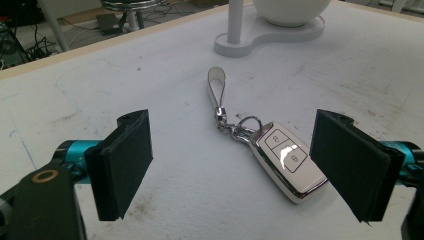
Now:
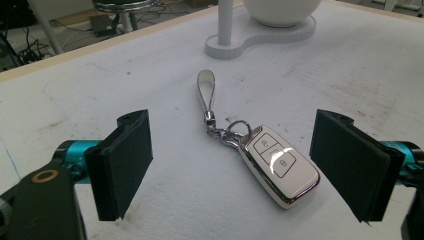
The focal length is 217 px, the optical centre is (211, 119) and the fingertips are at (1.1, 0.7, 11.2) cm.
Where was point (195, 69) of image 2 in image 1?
[205, 66]
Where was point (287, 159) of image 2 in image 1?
[298, 155]
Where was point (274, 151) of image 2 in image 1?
[285, 147]
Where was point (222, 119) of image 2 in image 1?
[232, 115]
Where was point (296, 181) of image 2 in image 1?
[308, 176]
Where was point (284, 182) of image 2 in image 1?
[296, 177]
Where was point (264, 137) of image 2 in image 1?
[275, 133]
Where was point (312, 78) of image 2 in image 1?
[321, 77]
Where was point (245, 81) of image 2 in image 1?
[255, 79]
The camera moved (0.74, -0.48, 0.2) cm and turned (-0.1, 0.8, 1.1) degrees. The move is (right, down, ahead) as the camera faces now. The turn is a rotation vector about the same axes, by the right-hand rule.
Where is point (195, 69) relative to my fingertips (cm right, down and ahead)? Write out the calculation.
Same point in image 1: (205, 66)
Lens distortion: small
With the camera's turn undone = (205, 66) rotated by (0.1, -0.8, -1.1) degrees = (201, 66)
Parallax in x = 201 − 195 = 6 px, too small to triangulate
Depth by eye ≈ 29.4 cm
Right of the camera = (x − centre x) × depth ÷ focal length = (195 − 211) × 29.4 ÷ 217 = -2.2 cm
Down from the camera = (y − centre y) × depth ÷ focal length = (69 − 119) × 29.4 ÷ 217 = -6.8 cm
Offset = (right, down, depth) − fingertips = (-2.2, -6.8, 29.4) − (1.1, 0.7, 11.2) = (-3.3, -7.5, 18.2) cm
Would closing now pinch that exact spot? no
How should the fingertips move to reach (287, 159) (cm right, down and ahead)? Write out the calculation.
Same point in image 1: (298, 155)
Lens distortion: small
With the camera's turn undone = (298, 155) rotated by (0.1, -0.8, -1.1) degrees = (295, 153)
Parallax in x = 295 − 287 = 8 px, too small to triangulate
Depth by eye ≈ 16.5 cm
Right of the camera = (x − centre x) × depth ÷ focal length = (287 − 211) × 16.5 ÷ 217 = 5.8 cm
Down from the camera = (y − centre y) × depth ÷ focal length = (159 − 119) × 16.5 ÷ 217 = 3.0 cm
Offset = (right, down, depth) − fingertips = (5.8, 3.0, 16.5) − (1.1, 0.7, 11.2) = (4.7, 2.3, 5.3) cm
Would closing now pinch that exact spot? no
